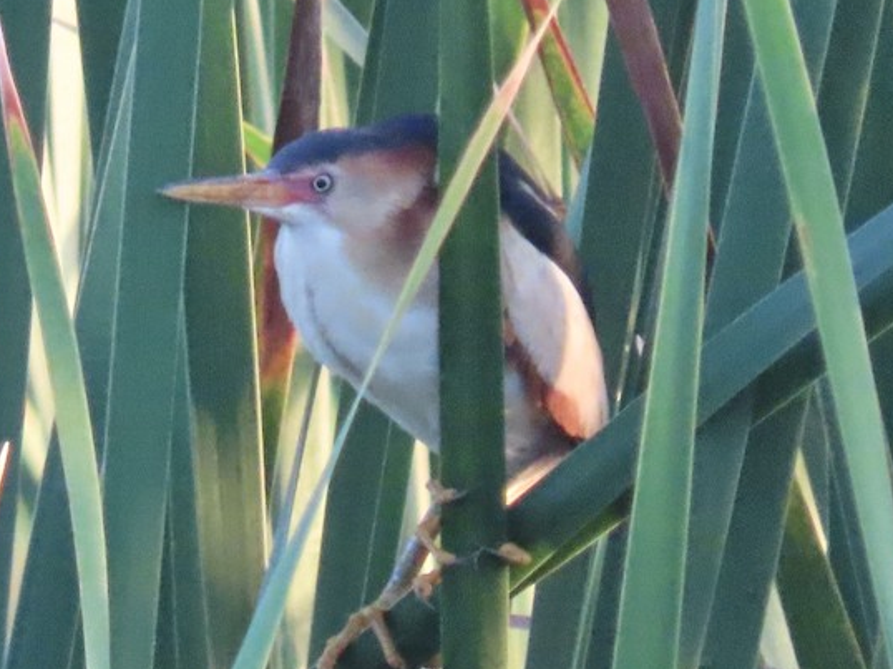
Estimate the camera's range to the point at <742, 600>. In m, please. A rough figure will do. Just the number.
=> 0.83
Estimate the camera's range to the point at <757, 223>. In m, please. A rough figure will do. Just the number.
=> 0.84
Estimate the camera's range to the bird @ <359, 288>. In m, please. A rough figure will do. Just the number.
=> 1.12
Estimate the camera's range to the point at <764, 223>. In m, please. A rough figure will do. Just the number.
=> 0.84
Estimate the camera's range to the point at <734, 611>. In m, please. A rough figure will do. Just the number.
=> 0.83
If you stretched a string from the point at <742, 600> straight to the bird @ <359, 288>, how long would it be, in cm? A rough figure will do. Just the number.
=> 33
